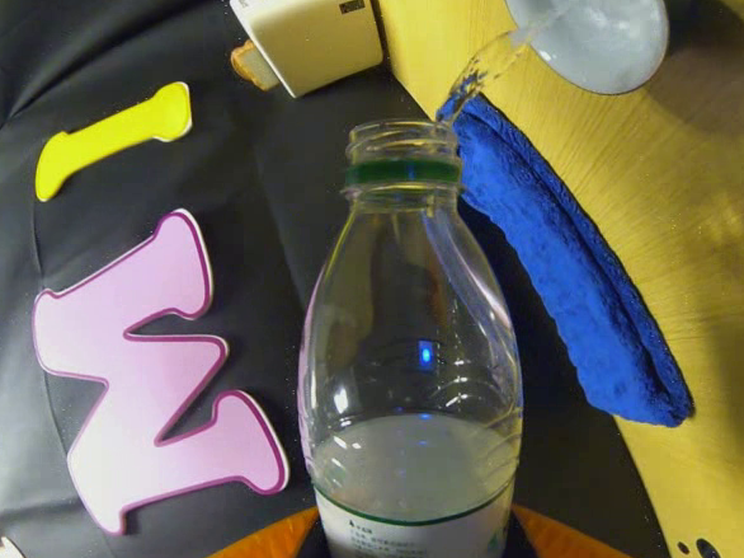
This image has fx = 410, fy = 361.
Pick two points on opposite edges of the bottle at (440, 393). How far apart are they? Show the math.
Actual span ≈ 5.5 cm
Edges: (300, 393), (522, 393)
Apparent span = 522 - 300 = 222 px
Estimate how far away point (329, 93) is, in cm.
49.0
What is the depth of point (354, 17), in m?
0.37
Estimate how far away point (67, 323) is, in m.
0.38
